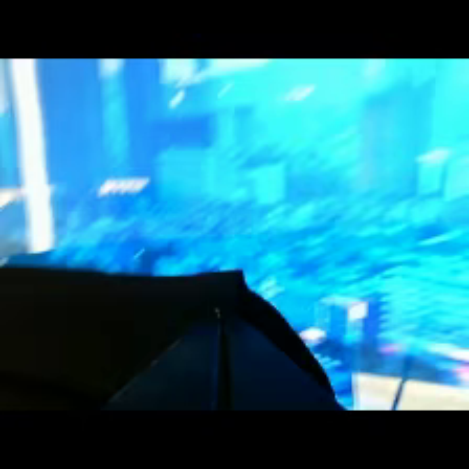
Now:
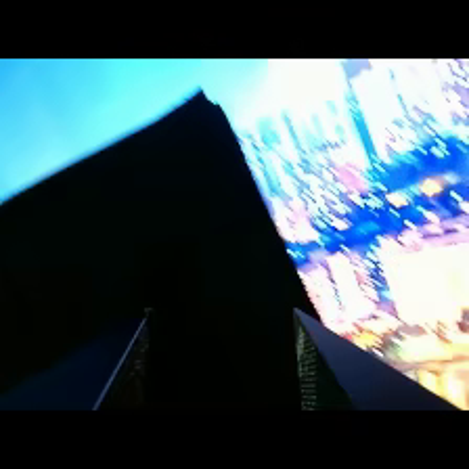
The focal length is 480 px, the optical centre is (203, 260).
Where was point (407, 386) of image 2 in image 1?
on the gripper
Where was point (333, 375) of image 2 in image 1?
on the gripper
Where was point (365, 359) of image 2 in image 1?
on the gripper
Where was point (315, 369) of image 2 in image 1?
on the gripper
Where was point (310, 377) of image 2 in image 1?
on the gripper
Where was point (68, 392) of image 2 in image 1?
on the gripper
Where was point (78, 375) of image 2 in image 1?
on the gripper
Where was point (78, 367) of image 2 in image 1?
on the gripper
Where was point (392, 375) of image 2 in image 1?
on the gripper
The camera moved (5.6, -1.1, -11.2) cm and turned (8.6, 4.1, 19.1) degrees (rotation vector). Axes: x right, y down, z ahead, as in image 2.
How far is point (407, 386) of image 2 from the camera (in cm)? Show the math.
Same point in image 1: it moves with the camera, so can't triangulate
Depth by eye: about 11.1 cm
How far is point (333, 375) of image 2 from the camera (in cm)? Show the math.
Same point in image 1: it moves with the camera, so can't triangulate
Depth by eye: about 12.6 cm
